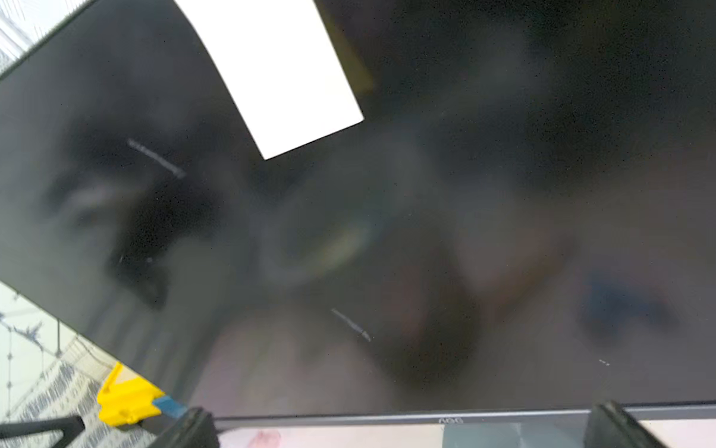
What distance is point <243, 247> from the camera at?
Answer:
Its depth is about 25.6 cm.
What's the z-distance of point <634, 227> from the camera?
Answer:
It's roughly 17.1 cm from the lens.
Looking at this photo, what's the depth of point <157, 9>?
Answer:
Point <157, 9> sits about 16.4 cm away.
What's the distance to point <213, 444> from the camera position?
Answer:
Depth: 10.2 cm.
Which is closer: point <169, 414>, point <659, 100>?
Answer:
Should be point <659, 100>.
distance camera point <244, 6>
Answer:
It's about 15.1 cm away.
